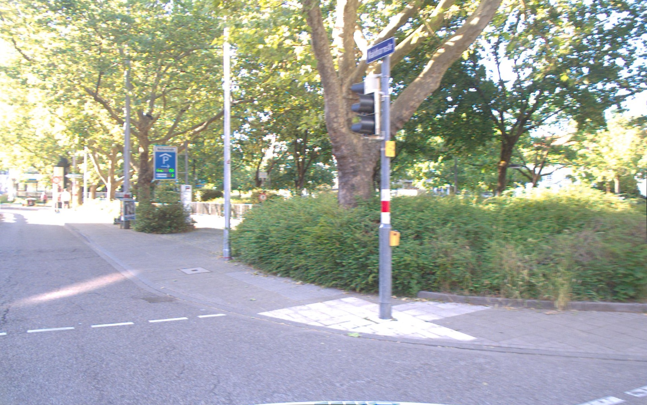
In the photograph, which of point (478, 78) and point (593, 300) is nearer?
point (593, 300)

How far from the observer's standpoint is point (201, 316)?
24.9 ft

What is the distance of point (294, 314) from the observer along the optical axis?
25.0 ft

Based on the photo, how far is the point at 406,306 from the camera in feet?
25.7

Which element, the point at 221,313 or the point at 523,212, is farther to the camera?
the point at 523,212

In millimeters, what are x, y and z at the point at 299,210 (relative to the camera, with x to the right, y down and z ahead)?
(-615, 217, 11316)

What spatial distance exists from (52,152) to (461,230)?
4787 centimetres

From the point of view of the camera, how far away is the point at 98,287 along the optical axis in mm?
9976

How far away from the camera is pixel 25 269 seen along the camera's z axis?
12.3 m

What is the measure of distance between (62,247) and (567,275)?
1542 cm

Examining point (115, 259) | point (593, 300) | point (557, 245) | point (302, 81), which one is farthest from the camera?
point (115, 259)

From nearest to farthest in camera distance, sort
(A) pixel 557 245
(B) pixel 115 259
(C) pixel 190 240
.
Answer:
(A) pixel 557 245 < (B) pixel 115 259 < (C) pixel 190 240

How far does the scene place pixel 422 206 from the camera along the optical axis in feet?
33.4

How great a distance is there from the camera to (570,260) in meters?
8.09

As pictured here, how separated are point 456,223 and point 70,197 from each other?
176 ft

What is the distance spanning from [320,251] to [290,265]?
140 cm

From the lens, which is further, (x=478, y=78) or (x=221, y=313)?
(x=478, y=78)

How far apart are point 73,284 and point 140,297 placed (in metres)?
2.11

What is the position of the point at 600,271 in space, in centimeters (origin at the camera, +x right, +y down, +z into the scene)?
(388, 98, 776)

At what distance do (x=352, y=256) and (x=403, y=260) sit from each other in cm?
88

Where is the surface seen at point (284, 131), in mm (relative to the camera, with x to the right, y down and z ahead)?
(-2547, -3753, 31551)

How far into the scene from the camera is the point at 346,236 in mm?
9151

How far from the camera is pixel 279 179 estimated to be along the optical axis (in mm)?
62499
